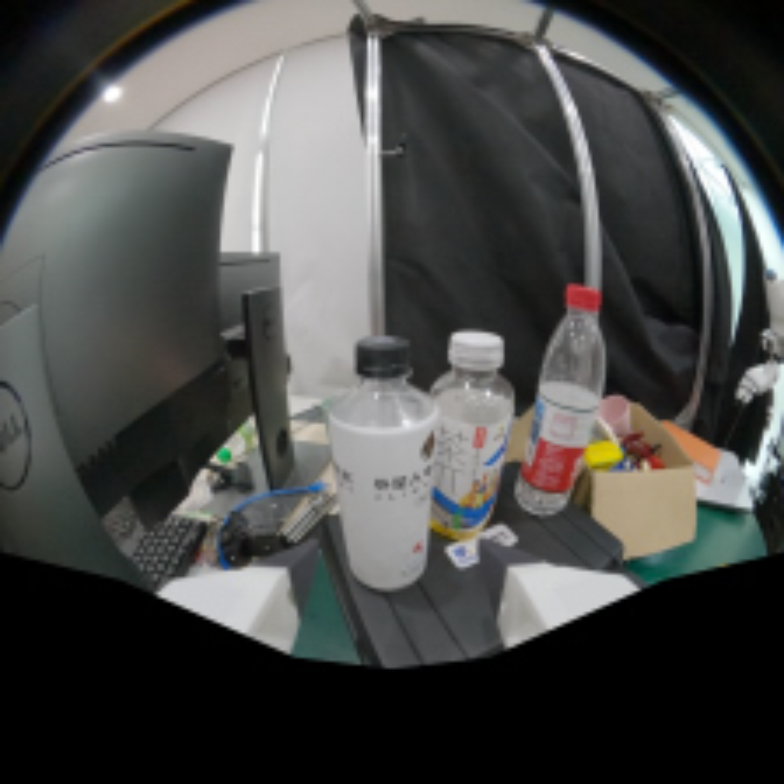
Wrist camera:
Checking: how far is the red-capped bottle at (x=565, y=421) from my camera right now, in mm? Somewhere near 227mm.
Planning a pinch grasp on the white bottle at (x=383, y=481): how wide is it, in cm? Approximately 5.5cm.
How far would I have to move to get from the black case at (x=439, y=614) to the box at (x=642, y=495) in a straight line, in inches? About 12.9in.
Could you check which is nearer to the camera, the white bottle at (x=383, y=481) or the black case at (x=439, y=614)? The white bottle is nearer.
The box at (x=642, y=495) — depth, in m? 0.293m.
